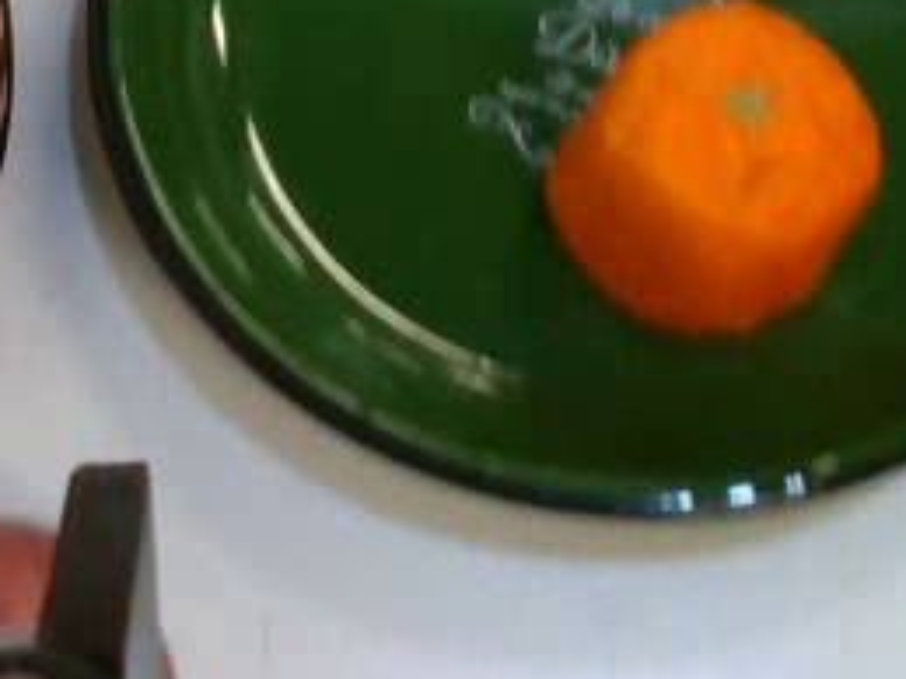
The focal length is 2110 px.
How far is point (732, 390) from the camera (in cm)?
43.9
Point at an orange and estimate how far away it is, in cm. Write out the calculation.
Pixel: (708, 183)
Edge pixels: (622, 302), (821, 40)
Size in the image = √((821 - 622)² + (302 - 40)²) = 329 px
Physical size ≈ 6.6 cm
Distance = focal length × physical size / size in the image = 2110 × 6.6 / 329 = 42.3 cm
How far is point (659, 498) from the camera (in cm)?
41.0
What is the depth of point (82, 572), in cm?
15.0
